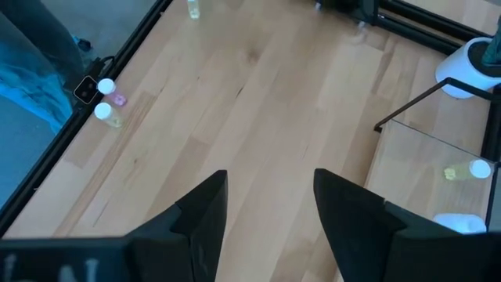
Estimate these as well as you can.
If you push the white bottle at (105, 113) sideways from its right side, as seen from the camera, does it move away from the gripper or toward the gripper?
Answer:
away from the gripper
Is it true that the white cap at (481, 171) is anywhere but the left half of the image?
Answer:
yes
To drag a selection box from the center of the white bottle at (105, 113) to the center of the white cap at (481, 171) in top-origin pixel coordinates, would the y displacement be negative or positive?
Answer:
positive
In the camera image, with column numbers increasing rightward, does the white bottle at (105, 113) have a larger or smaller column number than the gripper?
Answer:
smaller
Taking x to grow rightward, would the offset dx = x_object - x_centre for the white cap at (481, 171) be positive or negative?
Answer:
positive
